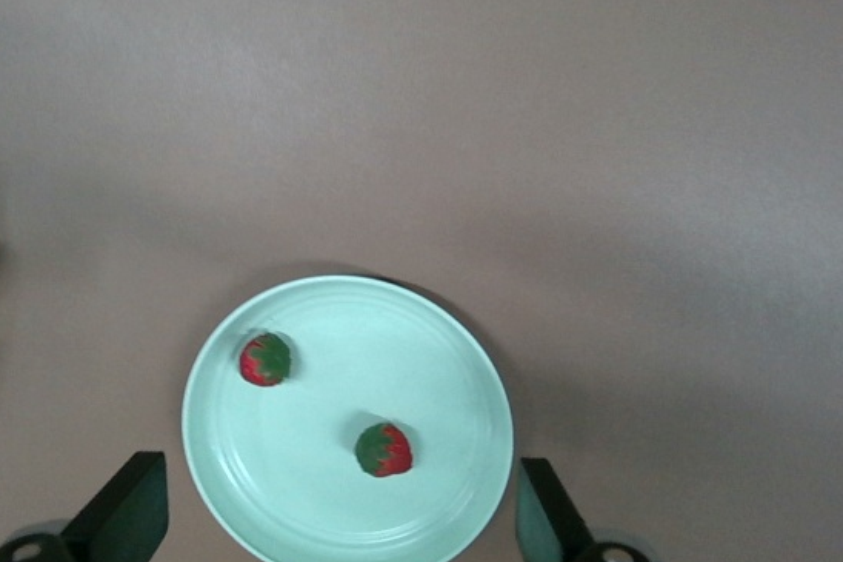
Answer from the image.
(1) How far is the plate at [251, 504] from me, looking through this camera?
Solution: 15.0in
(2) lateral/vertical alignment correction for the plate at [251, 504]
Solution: left: 2.9in and down: 4.3in
